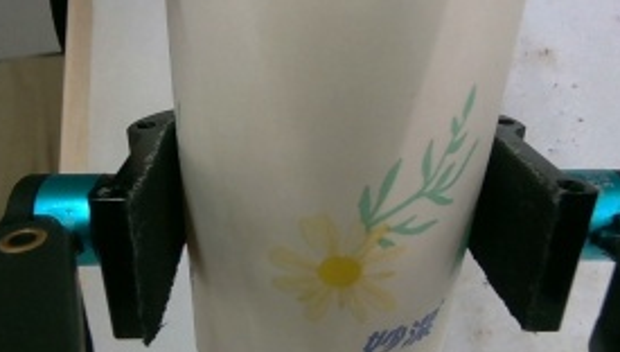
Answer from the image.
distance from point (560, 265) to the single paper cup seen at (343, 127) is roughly 39 mm
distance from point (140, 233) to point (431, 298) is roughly 52 mm
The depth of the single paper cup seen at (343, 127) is 70 mm.
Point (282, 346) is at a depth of 85 mm.
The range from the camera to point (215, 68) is 71 mm.
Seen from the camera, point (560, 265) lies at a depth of 76 mm.
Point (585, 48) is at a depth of 237 mm.
